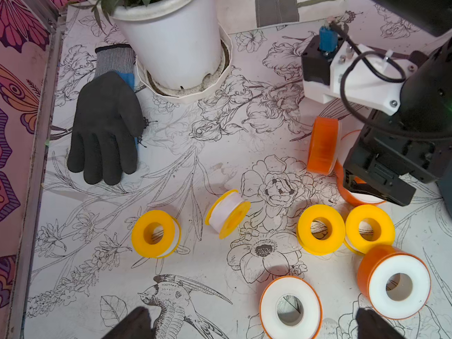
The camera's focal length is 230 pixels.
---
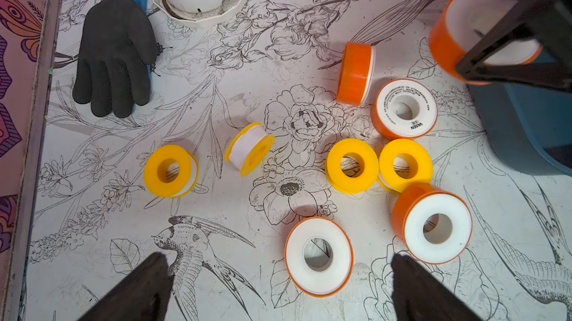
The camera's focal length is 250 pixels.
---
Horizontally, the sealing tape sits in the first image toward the right.
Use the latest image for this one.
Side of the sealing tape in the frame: right.
